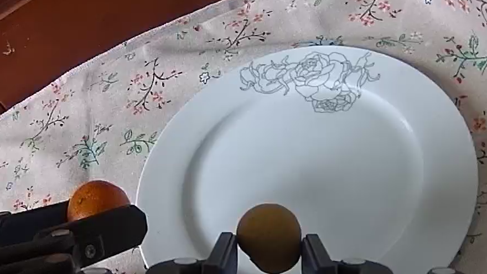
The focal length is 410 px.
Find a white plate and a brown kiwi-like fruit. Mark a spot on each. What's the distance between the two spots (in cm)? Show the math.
White plate: pixel (345, 137), depth ~ 25.0 cm
Brown kiwi-like fruit: pixel (268, 232), depth ~ 14.0 cm
Offset in the image plane ~ 5.9 cm
Depth offset = 25.0 - 14.0 = 11.0 cm
Straight-line distance = sqrt(offset in the image plane**2 + depth offset**2) = sqrt(5.9**2 + 11.0**2) = 12.5 cm
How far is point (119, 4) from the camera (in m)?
0.347
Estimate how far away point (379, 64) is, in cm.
26.5
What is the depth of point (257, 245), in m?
0.139
